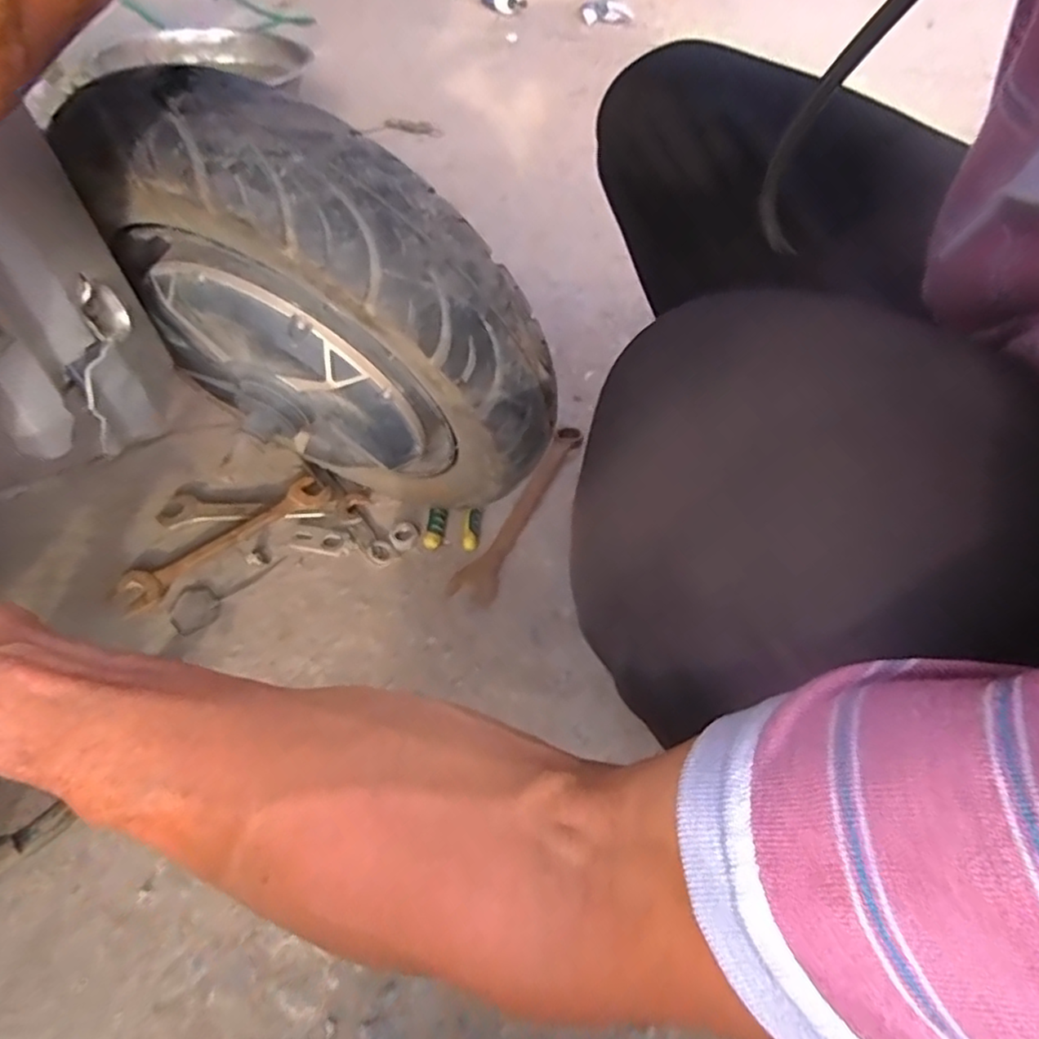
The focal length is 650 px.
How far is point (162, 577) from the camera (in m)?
0.590
